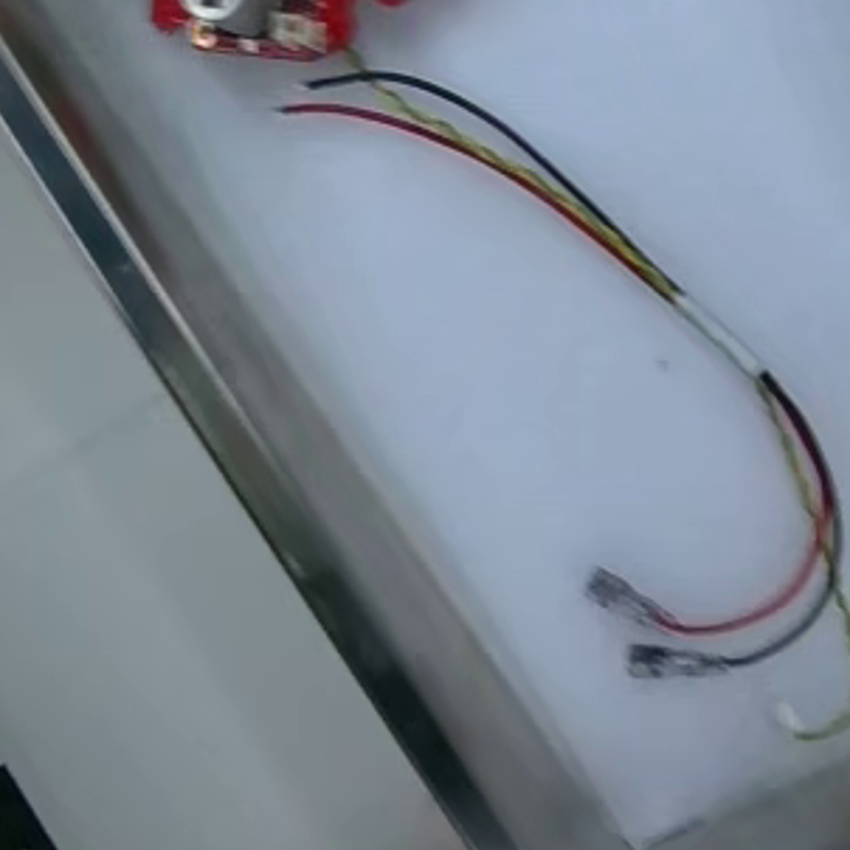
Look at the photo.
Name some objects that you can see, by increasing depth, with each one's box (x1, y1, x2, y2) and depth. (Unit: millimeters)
1. black cable: [304, 68, 650, 259], 248 mm
2. black cable: [628, 512, 844, 678], 261 mm

